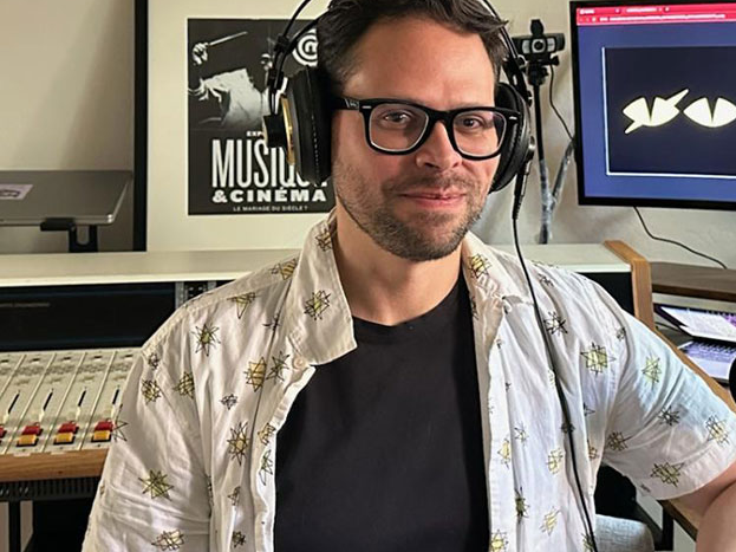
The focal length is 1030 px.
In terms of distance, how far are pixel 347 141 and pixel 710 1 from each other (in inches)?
40.0

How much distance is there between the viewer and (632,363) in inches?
42.8

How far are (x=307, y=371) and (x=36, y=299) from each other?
23.3 inches

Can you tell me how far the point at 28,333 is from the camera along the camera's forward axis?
4.78 ft

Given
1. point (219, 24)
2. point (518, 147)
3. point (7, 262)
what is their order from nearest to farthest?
point (518, 147), point (7, 262), point (219, 24)

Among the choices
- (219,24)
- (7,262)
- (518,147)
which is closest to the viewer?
(518,147)

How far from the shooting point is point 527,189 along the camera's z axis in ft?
6.65

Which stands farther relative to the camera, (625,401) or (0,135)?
(0,135)

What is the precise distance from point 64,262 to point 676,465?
3.08ft

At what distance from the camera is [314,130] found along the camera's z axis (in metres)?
1.02

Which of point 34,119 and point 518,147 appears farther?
point 34,119

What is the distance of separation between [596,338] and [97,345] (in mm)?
725

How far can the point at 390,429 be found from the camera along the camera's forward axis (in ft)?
3.38

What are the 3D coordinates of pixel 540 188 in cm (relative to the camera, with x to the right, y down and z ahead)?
(34, -17, 200)

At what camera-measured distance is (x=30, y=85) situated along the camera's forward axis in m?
1.90

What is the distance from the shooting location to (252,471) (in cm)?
99

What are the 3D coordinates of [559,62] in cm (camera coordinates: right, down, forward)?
(37, -42, 199)

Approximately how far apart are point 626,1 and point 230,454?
1.20m

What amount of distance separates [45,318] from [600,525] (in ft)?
2.63

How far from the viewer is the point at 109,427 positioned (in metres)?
1.21

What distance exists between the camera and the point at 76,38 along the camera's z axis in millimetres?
1893

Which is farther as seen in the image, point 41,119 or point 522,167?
point 41,119

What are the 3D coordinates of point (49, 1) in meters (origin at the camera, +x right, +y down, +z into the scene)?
(-0.57, -0.49, 1.88)
